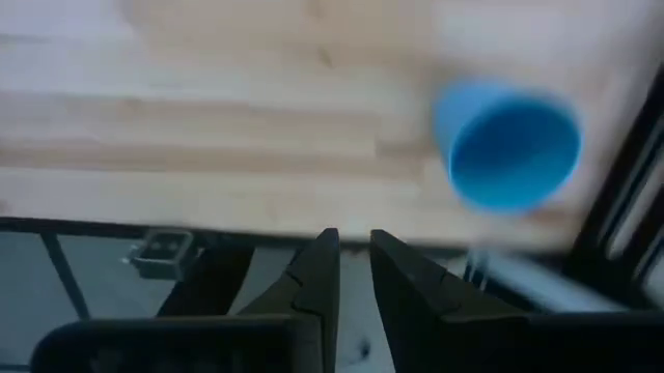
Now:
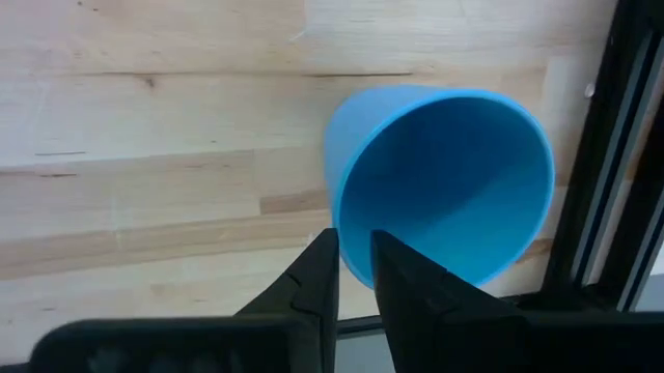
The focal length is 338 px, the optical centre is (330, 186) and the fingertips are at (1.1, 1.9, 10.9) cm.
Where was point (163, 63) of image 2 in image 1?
[341, 47]
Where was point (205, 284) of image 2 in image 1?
[327, 197]
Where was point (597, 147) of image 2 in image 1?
[640, 141]
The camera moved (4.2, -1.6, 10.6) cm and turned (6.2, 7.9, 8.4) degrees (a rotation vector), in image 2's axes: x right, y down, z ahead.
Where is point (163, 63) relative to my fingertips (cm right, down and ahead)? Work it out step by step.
Match in image 1: (341, 47)
Lens distortion: small
With the camera's turn undone = (341, 47) rotated by (-6.2, -7.9, -8.4) degrees = (278, 90)
Parallax in x = 278 - 163 = 115 px
Pixels from centre = 278 - 330 = -52 px
Depth = (focal length * move right - pixels from centre * move ahead) / parallax = (338 * 4.2 - (-52) * 10.6) / 115 = (1419.6 - (-551.2)) / 115 = 1970.8 / 115 = 17.1 cm
Right of the camera ~ -8.6 cm
Down from the camera ~ -6.3 cm
Offset = (right, down, depth) - fingertips = (-8.6, -6.3, 17.1) - (1.1, 1.9, 10.9) = (-9.7, -8.2, 6.2) cm
If I closed now, would that point be between the fingertips? no
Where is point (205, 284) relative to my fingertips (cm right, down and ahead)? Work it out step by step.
Match in image 1: (327, 197)
Lens distortion: small
With the camera's turn undone = (327, 197) rotated by (-6.2, -7.9, -8.4) degrees = (284, 238)
Parallax in x = 284 - 205 = 79 px
Pixels from centre = 284 - 330 = -46 px
Depth = (focal length * move right - pixels from centre * move ahead) / parallax = (338 * 4.2 - (-46) * 10.6) / 79 = (1419.6 - (-487.6)) / 79 = 1907.2 / 79 = 24.1 cm
Right of the camera = (x - centre x) * depth / focal length = (205 - 330) * 24.1 / 338 = -8.9 cm
Down from the camera = (y - centre y) * depth / focal length = (284 - 186) * 24.1 / 338 = 7.0 cm
Offset = (right, down, depth) - fingertips = (-8.9, 7.0, 24.1) - (1.1, 1.9, 10.9) = (-10.0, 5.1, 13.2) cm
If I closed now, would that point be between the fingertips? no
